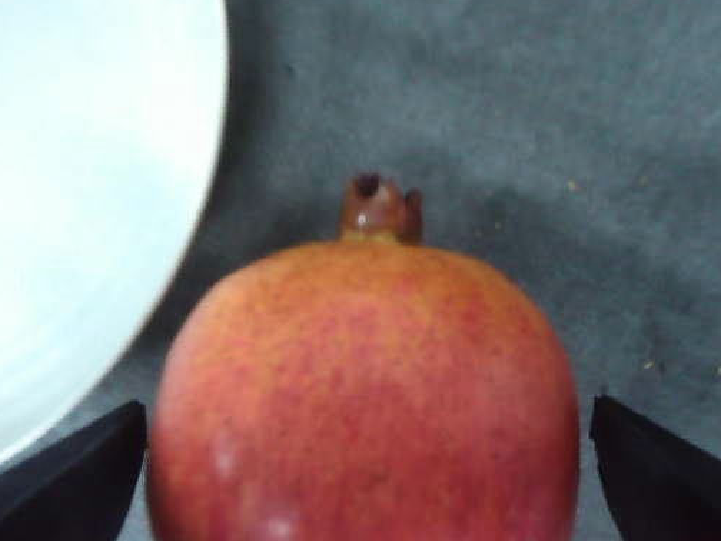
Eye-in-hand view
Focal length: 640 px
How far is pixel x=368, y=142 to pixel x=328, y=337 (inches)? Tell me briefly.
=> They're about 3.1 inches apart.
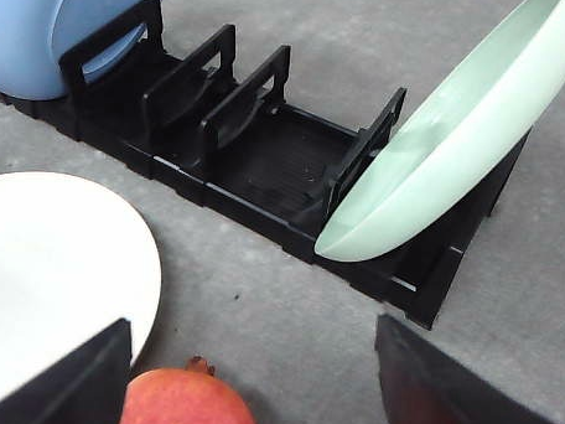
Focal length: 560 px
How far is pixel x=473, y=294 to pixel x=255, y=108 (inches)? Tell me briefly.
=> They're about 8.0 inches apart.
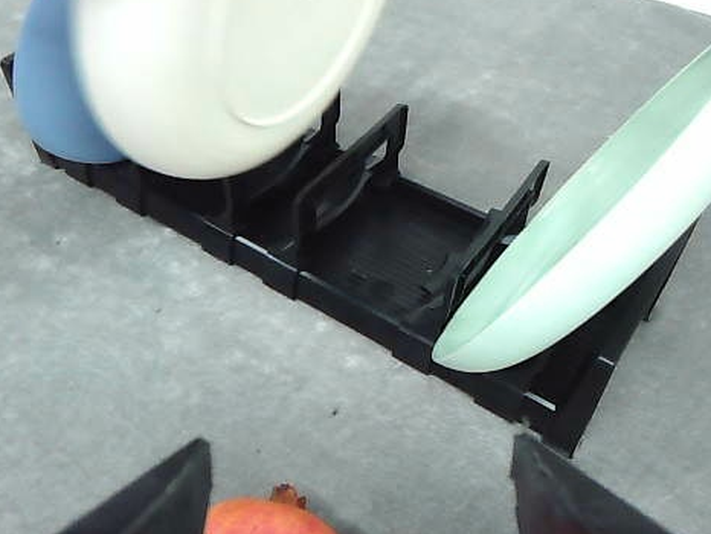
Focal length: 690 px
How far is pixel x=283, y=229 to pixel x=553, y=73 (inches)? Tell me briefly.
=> They're about 11.1 inches apart.
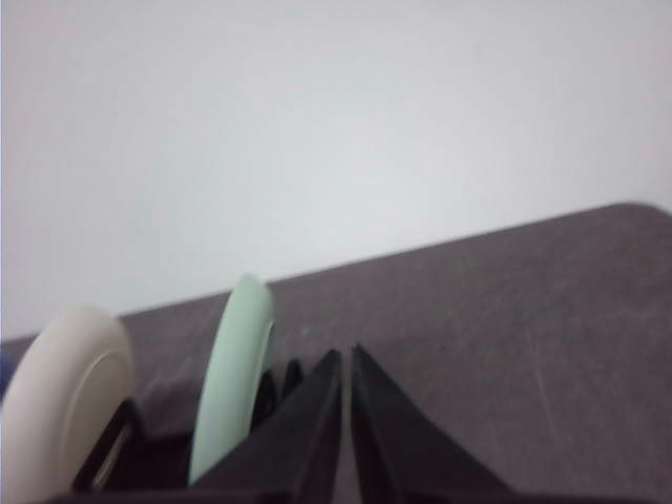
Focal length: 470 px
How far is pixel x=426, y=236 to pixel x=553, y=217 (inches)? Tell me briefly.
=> They're about 8.1 inches apart.
